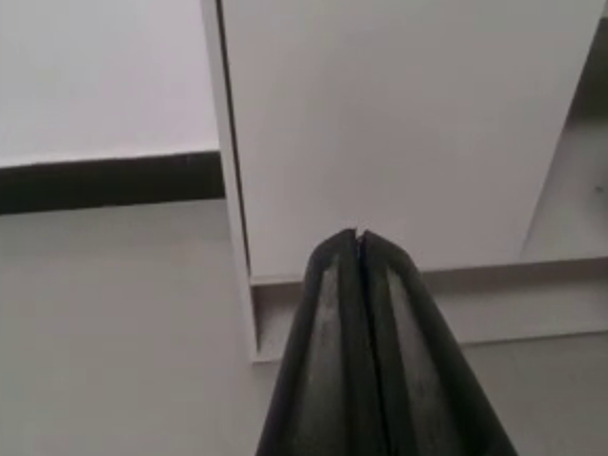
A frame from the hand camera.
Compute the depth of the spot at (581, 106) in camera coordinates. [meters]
The depth is 0.623 meters.

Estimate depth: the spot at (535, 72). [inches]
Its depth is about 15.6 inches.

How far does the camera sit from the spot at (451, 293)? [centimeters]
About 59.9 centimeters from the camera.

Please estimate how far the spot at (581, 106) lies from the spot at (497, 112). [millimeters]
That's roughly 252 millimeters.

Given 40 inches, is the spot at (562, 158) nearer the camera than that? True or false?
True.

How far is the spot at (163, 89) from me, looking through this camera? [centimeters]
About 62.7 centimeters.

